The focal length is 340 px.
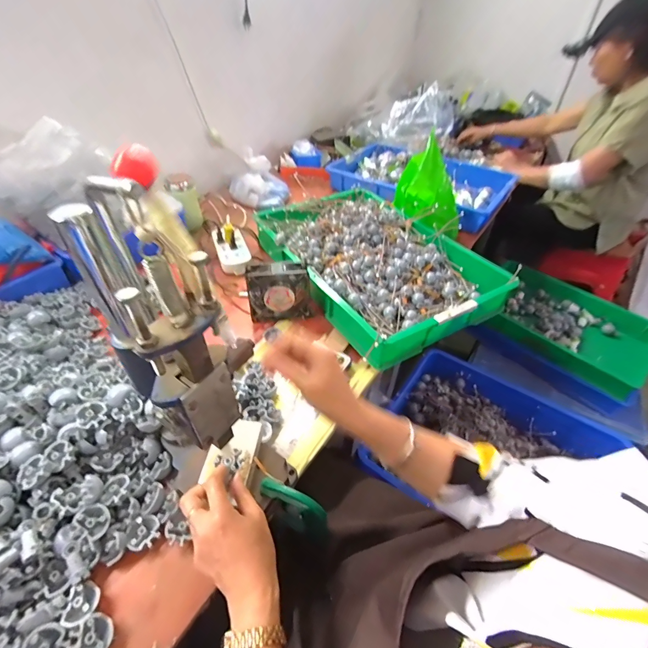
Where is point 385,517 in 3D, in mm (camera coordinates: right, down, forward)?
(87, 273, 484)

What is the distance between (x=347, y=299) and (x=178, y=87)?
37.83 inches

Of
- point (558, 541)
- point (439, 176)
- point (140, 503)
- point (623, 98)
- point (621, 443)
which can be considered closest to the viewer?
point (558, 541)

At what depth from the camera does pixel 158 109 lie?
3.743 ft

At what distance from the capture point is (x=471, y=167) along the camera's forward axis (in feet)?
4.78

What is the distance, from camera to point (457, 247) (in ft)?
2.78

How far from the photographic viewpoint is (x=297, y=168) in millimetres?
1338

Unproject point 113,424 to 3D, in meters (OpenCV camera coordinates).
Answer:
(-0.290, 0.139, 0.473)

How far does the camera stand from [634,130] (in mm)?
1614

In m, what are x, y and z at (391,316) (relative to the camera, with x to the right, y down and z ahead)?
(0.132, -0.016, 0.674)

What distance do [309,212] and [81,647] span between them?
3.045ft

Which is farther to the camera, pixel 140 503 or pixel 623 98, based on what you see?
pixel 623 98

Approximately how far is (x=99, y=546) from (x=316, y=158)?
4.413ft

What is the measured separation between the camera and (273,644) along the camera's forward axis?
12.36 inches

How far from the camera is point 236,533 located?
35.2cm

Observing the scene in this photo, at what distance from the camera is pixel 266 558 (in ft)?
1.17

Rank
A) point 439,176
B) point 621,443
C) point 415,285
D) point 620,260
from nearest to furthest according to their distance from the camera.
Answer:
1. point 415,285
2. point 439,176
3. point 621,443
4. point 620,260

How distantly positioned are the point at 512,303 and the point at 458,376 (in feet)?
1.68

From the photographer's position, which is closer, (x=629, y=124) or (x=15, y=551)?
(x=15, y=551)

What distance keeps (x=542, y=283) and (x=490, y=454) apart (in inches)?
56.55

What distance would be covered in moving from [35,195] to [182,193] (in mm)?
336

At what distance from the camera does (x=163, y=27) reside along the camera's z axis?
3.212 feet

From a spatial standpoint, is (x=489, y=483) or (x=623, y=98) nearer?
(x=489, y=483)
